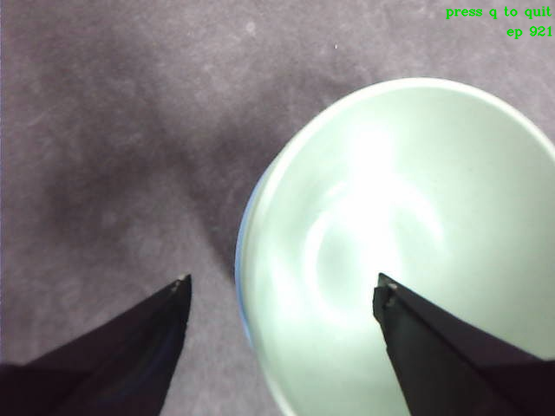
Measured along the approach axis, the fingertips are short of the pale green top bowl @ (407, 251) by 8.5 centimetres.
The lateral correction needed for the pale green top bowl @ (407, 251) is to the right.
